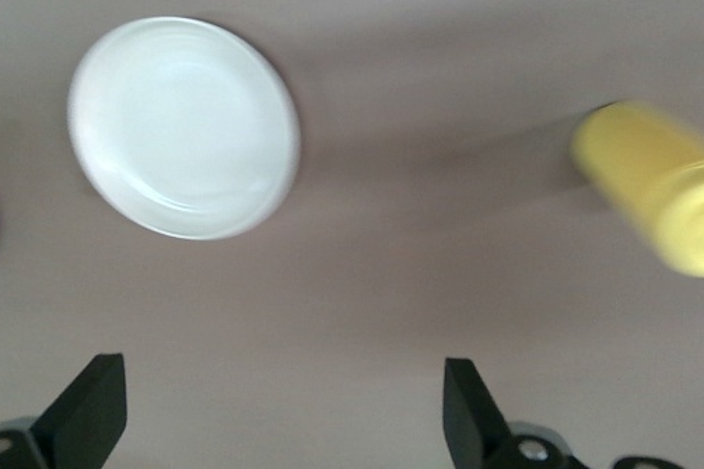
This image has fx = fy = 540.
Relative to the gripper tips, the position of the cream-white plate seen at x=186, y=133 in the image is higher.
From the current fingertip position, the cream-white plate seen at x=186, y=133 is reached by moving 11 centimetres to the left, 6 centimetres up and 33 centimetres forward.
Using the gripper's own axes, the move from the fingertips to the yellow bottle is 21 centimetres to the right, 3 centimetres up and 13 centimetres forward.
